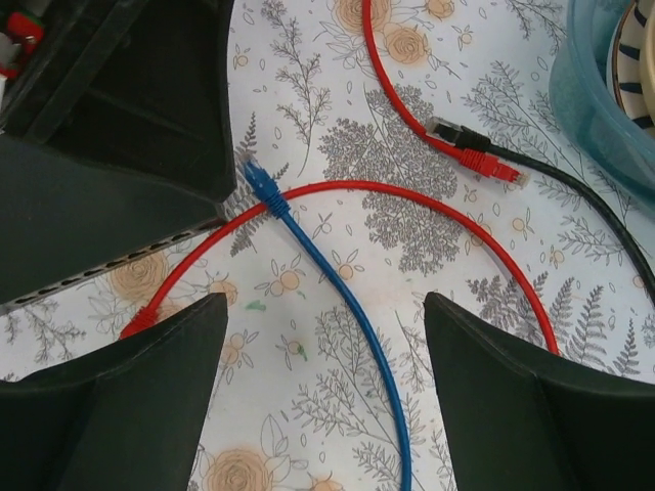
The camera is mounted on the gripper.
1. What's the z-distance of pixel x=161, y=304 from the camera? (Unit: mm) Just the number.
258
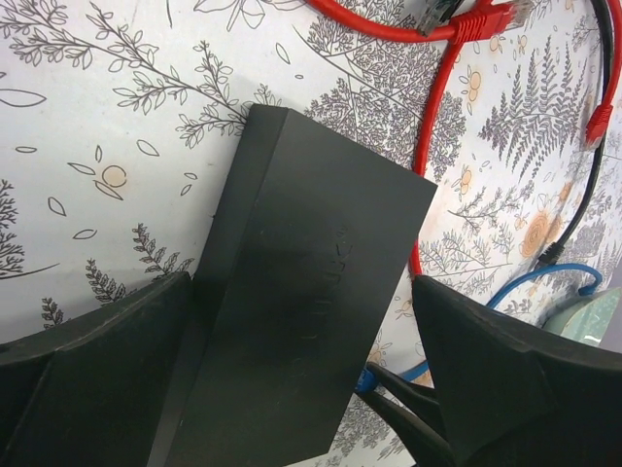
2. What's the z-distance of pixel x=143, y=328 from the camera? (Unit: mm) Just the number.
108
